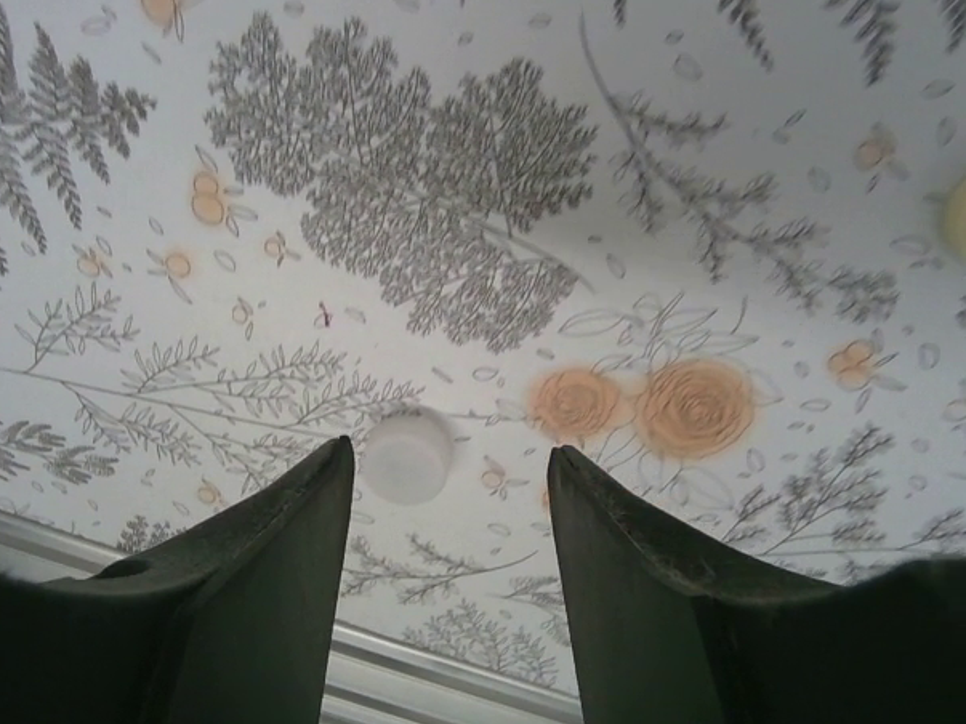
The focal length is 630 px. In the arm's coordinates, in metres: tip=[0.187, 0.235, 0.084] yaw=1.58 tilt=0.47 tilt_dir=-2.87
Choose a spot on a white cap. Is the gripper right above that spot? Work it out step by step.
White cap: at (409, 450)
Going straight down, the gripper lands at: (481, 341)
Error right in the picture ≈ -0.024 m
Error up in the picture ≈ -0.041 m
Picture right, in the arm's axes = (cos(yaw), sin(yaw)) = (cos(1.58), sin(1.58)) = (-0.009, 1.000)
Picture up, in the arm's axes = (-sin(yaw), cos(yaw)) = (-1.000, -0.009)
Move = error right · picture right + error up · picture up = -0.024 · (-0.009, 1.000) + (-0.041) · (-1.000, -0.009) = (0.041, -0.024) m
Target = tip + move = (0.187, 0.235) + (0.041, -0.024) = (0.228, 0.211) m
Length of the move = √(0.041² + (-0.024)²) = 0.048 m
Lined up (within 0.02 m)? 0.048 ≥ 0.02, so no
